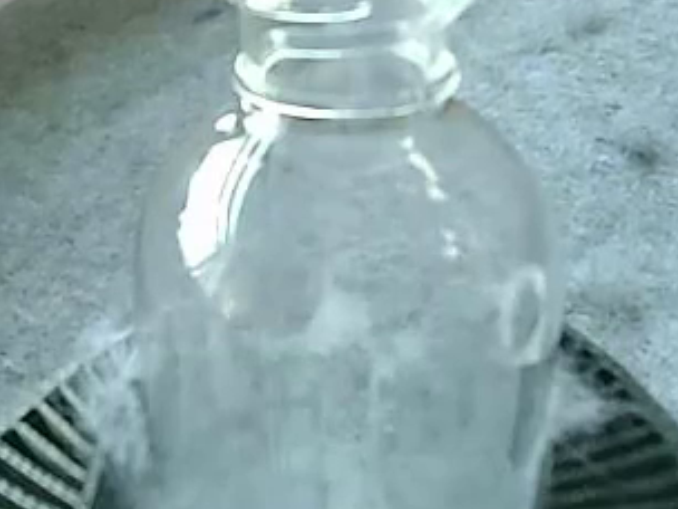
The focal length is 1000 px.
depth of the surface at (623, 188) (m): 0.363
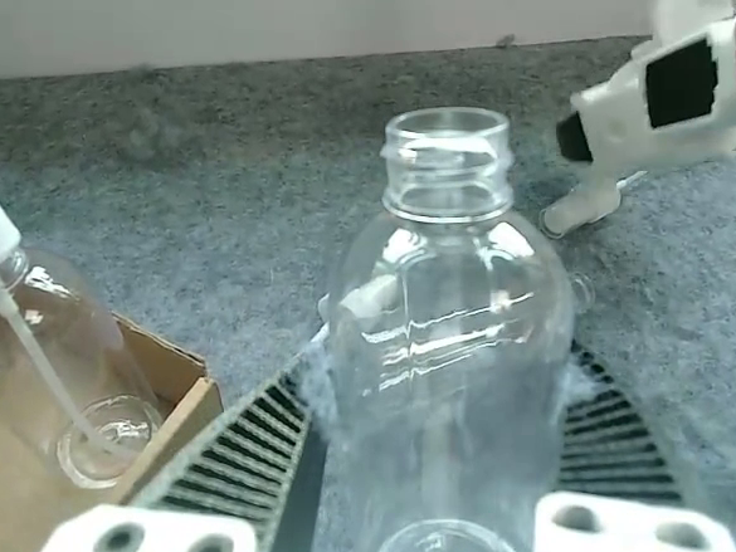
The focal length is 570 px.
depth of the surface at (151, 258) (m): 0.278
